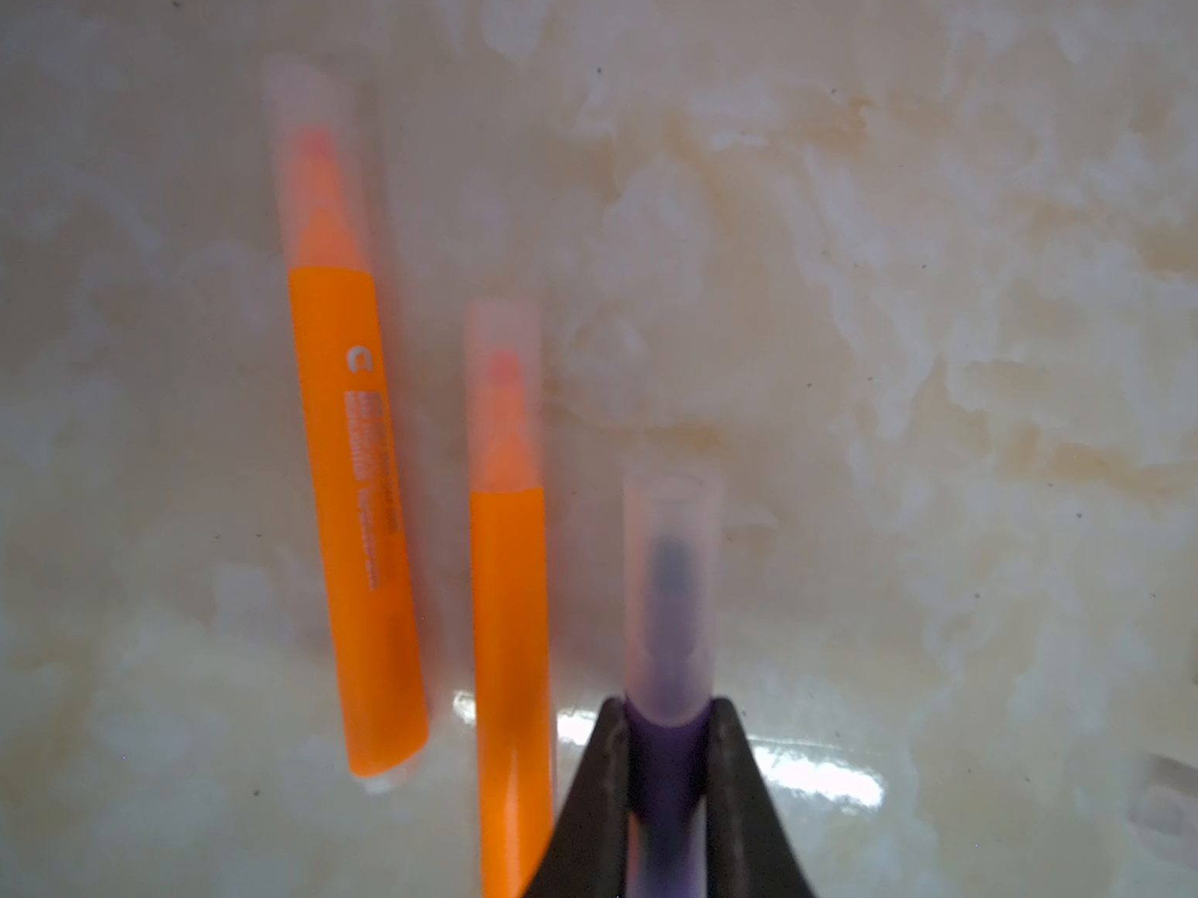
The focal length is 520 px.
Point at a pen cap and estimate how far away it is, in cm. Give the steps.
Position in the image: (306, 103)
Edges: (303, 61), (327, 266)
Size in pixels = sqrt((327 - 303)^2 + (266 - 61)^2) = 206 px
Actual size: about 4.4 cm
Depth = focal length * actual size / size in pixels = 520 * 4.4 / 206 = 11.1 cm
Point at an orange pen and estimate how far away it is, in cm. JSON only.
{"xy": [333, 300], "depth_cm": 10.0}
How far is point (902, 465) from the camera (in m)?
0.12
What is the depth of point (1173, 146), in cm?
12.3
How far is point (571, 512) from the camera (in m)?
0.12
